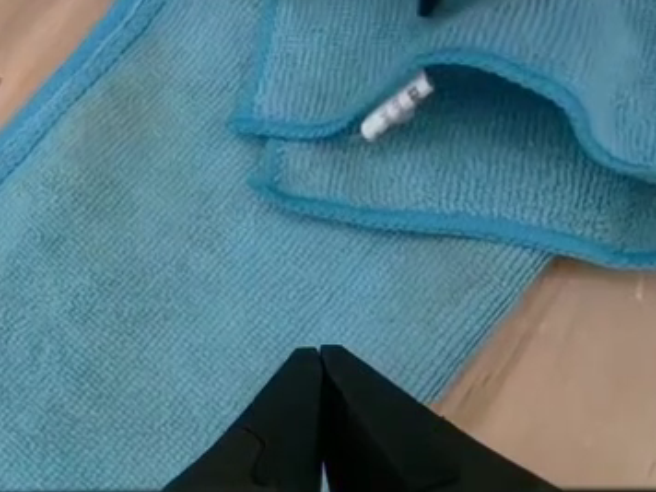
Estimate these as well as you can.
So how far away from us is point <446, 56> in this picture? Reply in plain English.
Relative to the camera, point <446, 56> sits at a depth of 15.4 centimeters.
So how far away from us is point <229, 192> in this picture? Reply in plain English.
Relative to the camera, point <229, 192> sits at a depth of 17.3 centimeters.
So how far away from us is point <551, 306> in this picture? Reply in plain English.
Relative to the camera, point <551, 306> sits at a depth of 16.2 centimeters.
